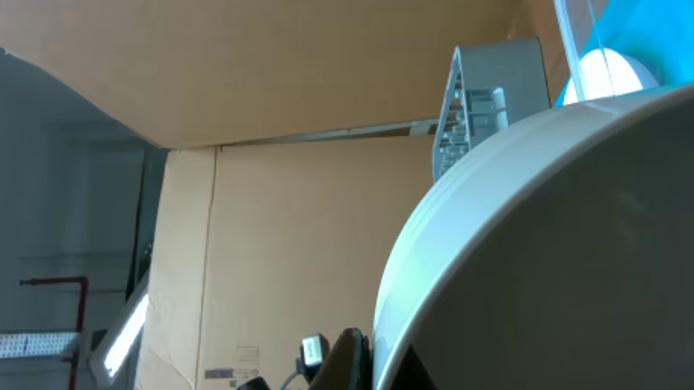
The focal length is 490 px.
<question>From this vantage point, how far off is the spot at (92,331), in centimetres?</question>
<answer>approx. 300.3 cm</answer>
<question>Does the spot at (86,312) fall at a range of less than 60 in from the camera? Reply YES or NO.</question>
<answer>NO</answer>
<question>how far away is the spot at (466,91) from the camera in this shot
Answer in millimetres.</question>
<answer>approx. 597 mm</answer>
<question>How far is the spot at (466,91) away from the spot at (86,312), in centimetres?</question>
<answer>approx. 316.5 cm</answer>
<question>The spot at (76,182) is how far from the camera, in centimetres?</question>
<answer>approx. 313.1 cm</answer>
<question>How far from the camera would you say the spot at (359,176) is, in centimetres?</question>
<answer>approx. 121.8 cm</answer>
